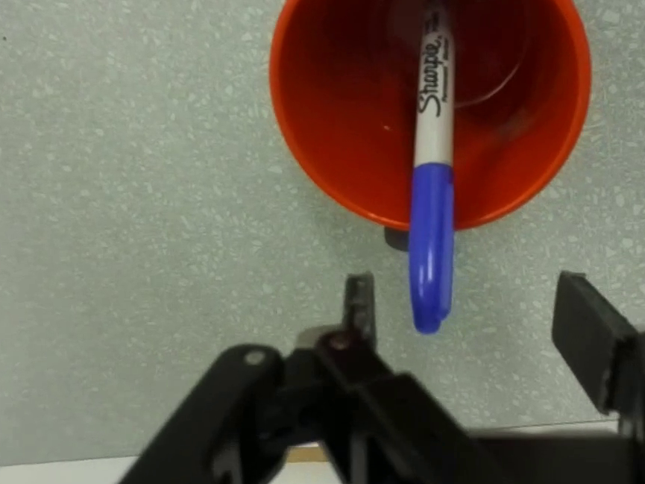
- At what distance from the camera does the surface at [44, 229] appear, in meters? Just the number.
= 0.365
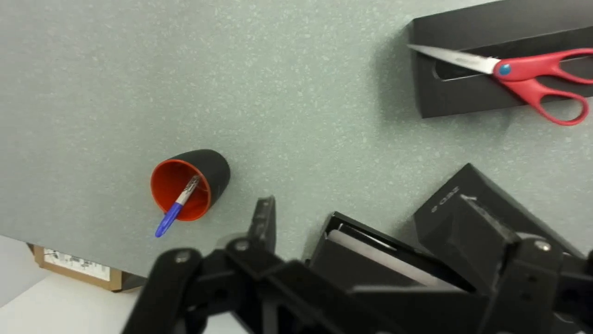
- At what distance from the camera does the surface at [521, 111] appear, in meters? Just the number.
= 0.399
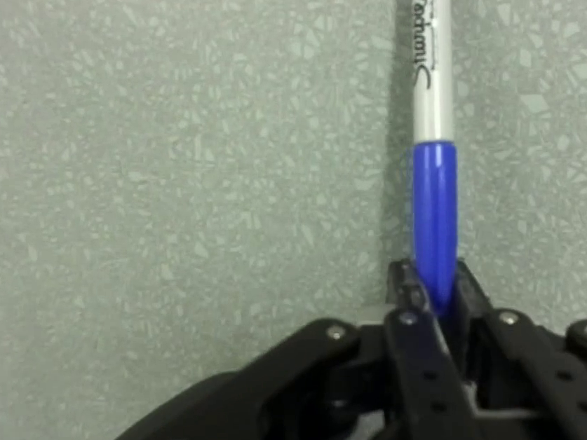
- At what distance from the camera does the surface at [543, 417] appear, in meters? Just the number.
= 0.087
